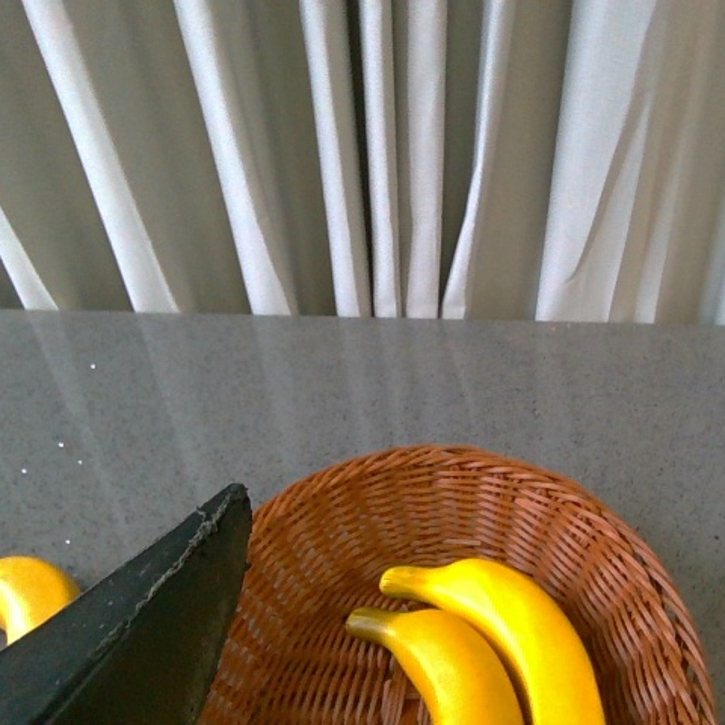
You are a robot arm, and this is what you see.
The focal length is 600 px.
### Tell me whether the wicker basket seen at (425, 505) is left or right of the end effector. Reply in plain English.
With the gripper as reference, the wicker basket seen at (425, 505) sits to the left.

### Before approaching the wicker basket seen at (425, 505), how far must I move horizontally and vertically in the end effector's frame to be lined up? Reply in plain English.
The alignment correction needed for the wicker basket seen at (425, 505) in the gripper's frame is 2.4 cm left and 18.4 cm down.

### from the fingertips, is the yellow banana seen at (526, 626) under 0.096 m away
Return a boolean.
False

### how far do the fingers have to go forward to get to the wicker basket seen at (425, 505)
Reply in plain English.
The axial distance from the jaws to the wicker basket seen at (425, 505) is 19.8 cm.

